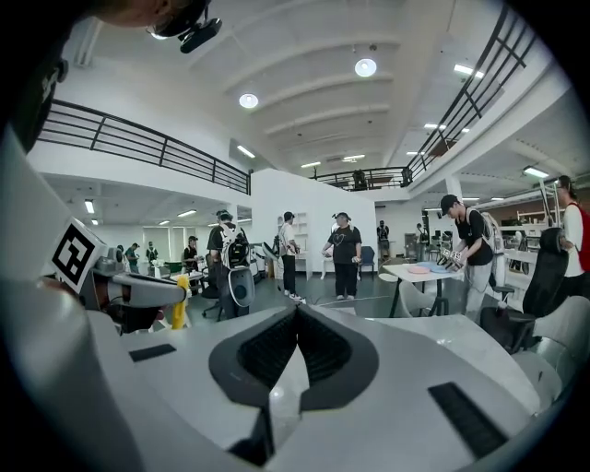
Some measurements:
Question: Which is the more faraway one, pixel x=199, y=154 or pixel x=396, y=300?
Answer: pixel x=199, y=154

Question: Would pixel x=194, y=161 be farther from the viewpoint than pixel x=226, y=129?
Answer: No.

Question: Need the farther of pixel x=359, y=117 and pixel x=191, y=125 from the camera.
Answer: pixel x=359, y=117

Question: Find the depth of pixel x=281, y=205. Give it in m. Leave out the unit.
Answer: 4.26

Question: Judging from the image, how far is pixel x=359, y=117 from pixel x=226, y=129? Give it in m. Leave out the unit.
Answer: 5.46

